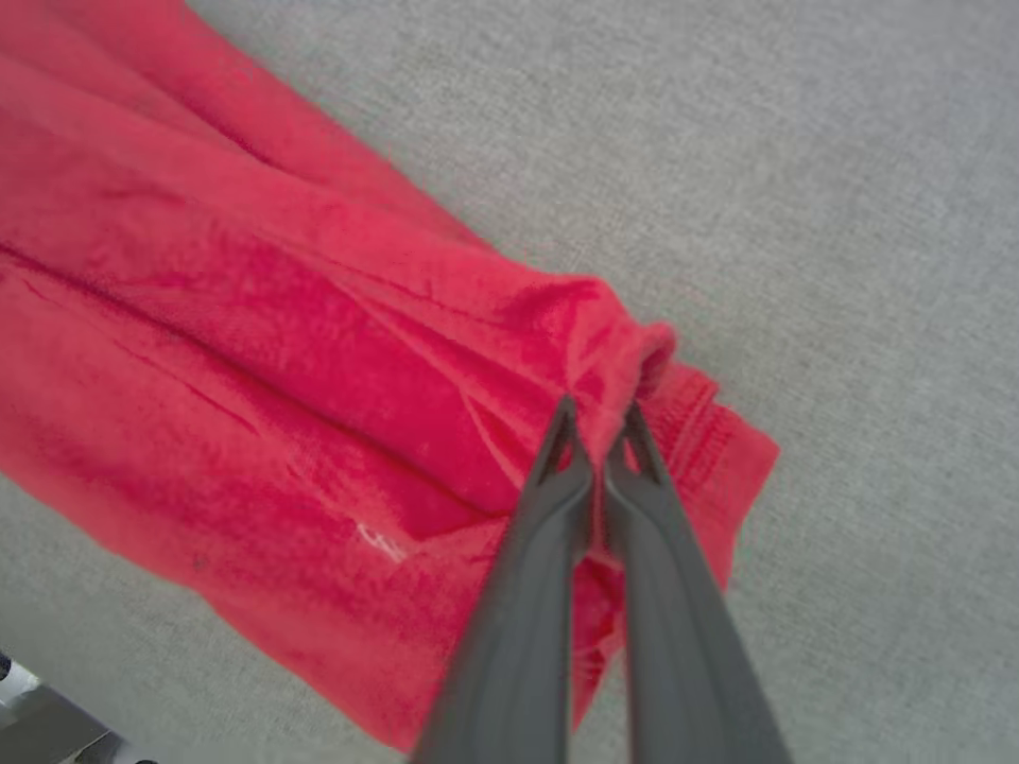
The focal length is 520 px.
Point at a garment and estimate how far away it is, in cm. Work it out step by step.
Pixel: (236, 351)
Endpoints: (132, 561), (399, 174)
Apparent span = sqrt((399 - 132)**2 + (561 - 174)**2) = 470 px
True span ~ 14.2 cm
Distance = focal length * true span / apparent span = 520 * 14.2 / 470 = 15.7 cm
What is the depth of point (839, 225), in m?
0.167
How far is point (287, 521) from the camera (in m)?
0.152
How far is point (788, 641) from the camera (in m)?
0.158
